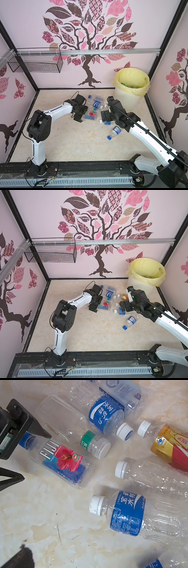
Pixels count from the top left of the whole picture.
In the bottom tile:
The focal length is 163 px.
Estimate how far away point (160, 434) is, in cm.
30.1
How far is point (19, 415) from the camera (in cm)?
23.9
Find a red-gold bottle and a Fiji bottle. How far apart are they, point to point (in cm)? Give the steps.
Red-gold bottle: at (179, 449), depth: about 29.0 cm
Fiji bottle: at (59, 459), depth: about 30.2 cm
Offset across the image: about 21.8 cm
Depth offset = 30.2 - 29.0 = 1.2 cm
Distance = sqrt(offset across the image^2 + depth offset^2) = sqrt(21.8^2 + 1.2^2) = 21.8 cm
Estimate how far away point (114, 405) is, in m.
0.322
